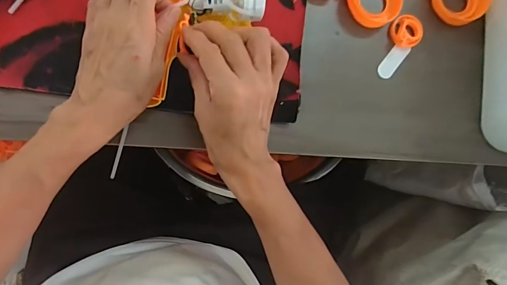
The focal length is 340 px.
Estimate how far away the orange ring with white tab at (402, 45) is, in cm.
36.1
